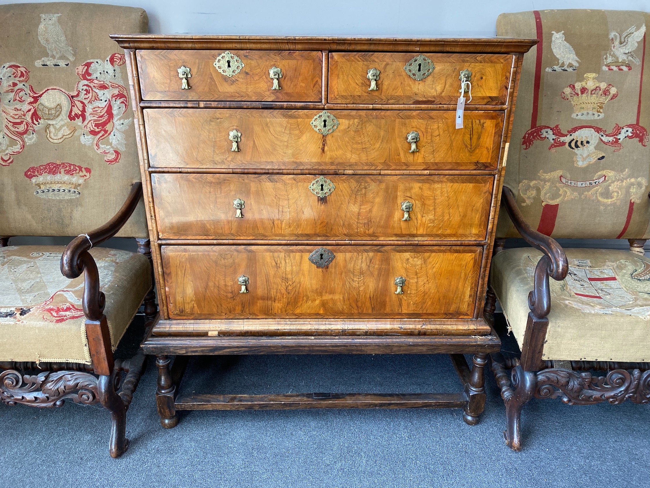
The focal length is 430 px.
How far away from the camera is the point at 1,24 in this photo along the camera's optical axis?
1841 mm

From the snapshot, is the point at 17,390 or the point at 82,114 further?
the point at 82,114

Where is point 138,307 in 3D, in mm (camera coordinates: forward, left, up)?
(1838, 801, -273)

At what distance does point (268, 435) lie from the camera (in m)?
1.82

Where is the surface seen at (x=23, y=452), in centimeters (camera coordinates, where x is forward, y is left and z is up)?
(171, 120, -83)

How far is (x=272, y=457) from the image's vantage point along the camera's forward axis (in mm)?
1721

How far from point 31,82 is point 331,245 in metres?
1.52

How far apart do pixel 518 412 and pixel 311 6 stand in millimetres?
1976

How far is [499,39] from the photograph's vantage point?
134 centimetres

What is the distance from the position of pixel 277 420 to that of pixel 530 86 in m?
1.87

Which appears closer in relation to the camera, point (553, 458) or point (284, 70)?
point (284, 70)

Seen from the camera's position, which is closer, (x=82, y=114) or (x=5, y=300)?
(x=5, y=300)

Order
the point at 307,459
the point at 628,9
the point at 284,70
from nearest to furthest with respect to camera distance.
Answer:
the point at 284,70, the point at 307,459, the point at 628,9

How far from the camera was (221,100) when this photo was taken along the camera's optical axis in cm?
144

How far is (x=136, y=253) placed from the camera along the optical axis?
1968mm

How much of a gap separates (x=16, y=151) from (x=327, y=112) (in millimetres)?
1470

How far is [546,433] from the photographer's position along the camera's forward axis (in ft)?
6.05

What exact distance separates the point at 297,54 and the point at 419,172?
58 cm

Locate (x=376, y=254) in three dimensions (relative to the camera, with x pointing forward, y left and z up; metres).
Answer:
(1.64, -0.20, -0.04)

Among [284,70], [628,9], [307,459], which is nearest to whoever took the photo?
[284,70]

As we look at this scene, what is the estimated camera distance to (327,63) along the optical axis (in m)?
1.40

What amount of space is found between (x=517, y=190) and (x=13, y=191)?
2.31 meters

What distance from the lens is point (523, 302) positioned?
166cm
